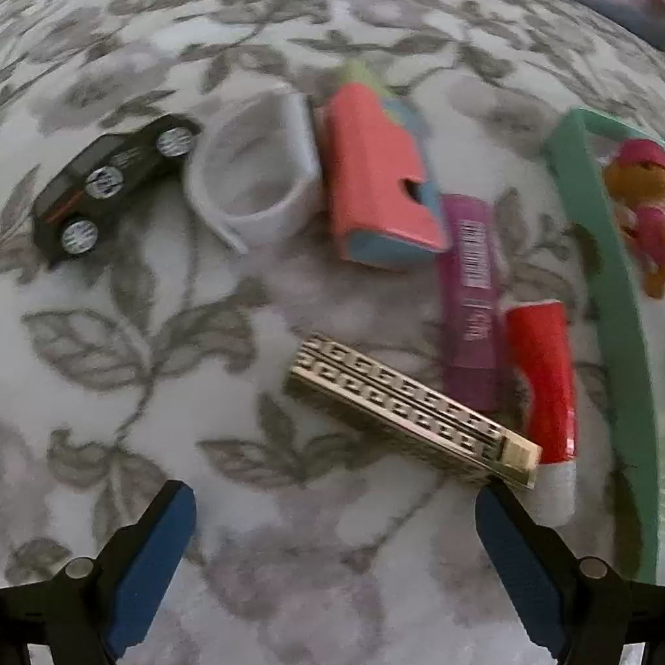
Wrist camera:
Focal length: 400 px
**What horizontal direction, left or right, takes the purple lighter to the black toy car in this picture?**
left

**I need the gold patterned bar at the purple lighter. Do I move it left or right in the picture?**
right

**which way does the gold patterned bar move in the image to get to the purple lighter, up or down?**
up

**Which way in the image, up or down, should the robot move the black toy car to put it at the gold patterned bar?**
down

